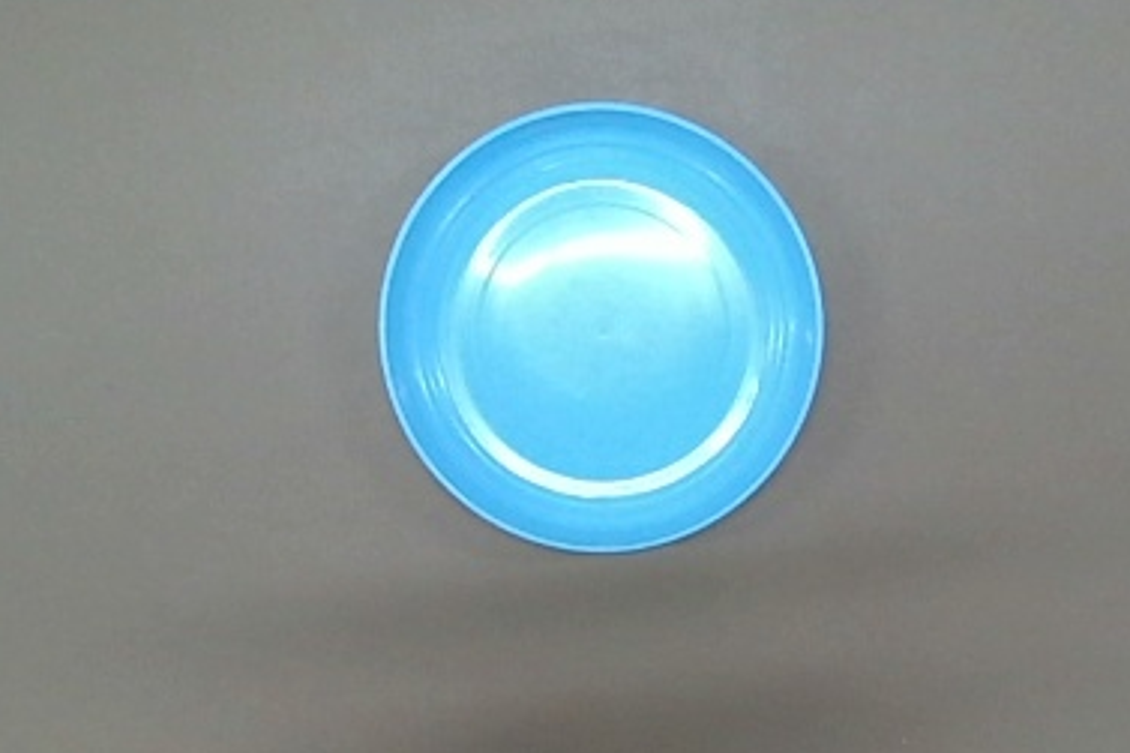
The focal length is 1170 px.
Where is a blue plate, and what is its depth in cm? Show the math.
Position in the image: (603, 289)
Opposite edges: (602, 106), (602, 550)
Size in the image = 550 - 106 = 444 px
True size ≈ 19.6 cm
Distance from the camera = focal length · true size / size in the image = 1170 · 19.6 / 444 = 51.6 cm
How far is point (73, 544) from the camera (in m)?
0.557
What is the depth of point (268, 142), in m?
0.523
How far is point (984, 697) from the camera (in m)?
0.572
